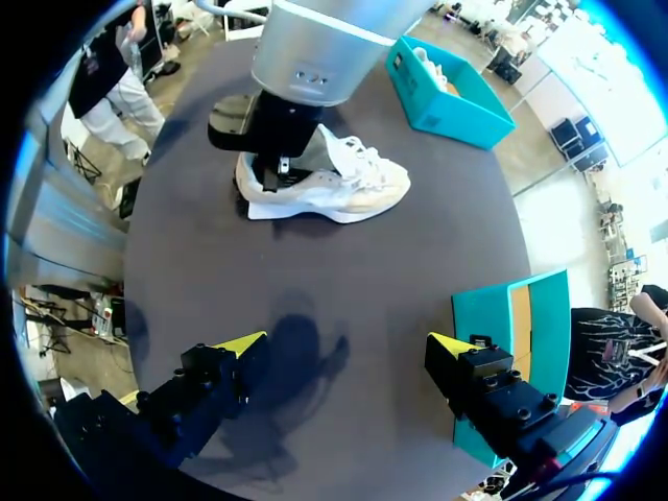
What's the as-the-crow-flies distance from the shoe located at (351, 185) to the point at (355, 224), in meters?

~0.093 meters

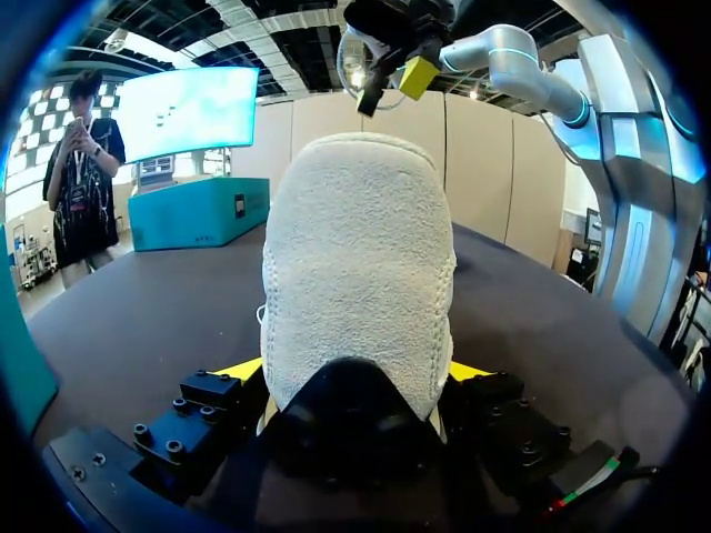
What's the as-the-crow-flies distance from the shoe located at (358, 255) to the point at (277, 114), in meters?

~2.791 meters

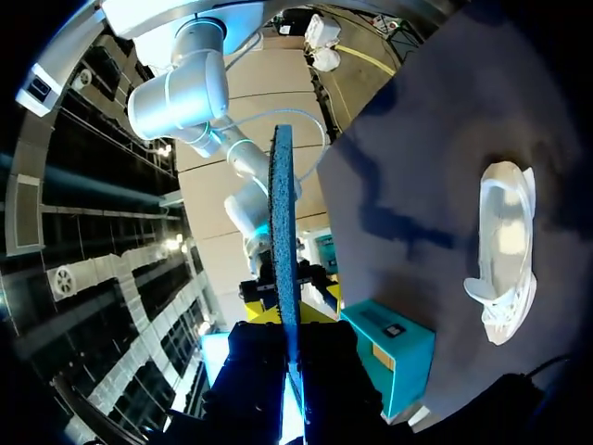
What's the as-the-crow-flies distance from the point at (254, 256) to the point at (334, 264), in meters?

~1.658 meters

